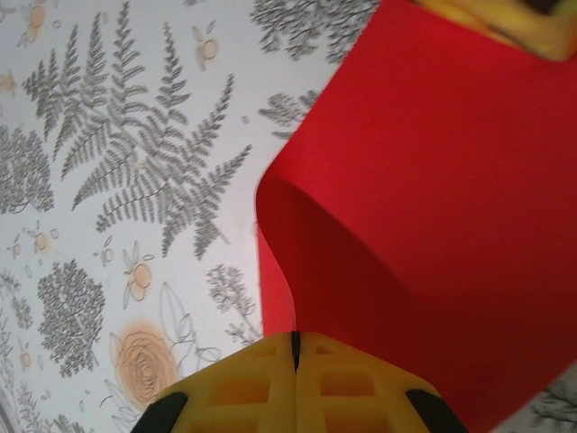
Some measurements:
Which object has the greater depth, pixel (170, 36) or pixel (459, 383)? pixel (170, 36)
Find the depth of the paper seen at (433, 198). 0.093 m
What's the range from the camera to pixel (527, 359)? 0.087 m
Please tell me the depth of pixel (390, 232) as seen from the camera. 0.099 m
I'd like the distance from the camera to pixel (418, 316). 0.097 m
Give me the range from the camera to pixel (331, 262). 0.107 m
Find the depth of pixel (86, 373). 0.178 m
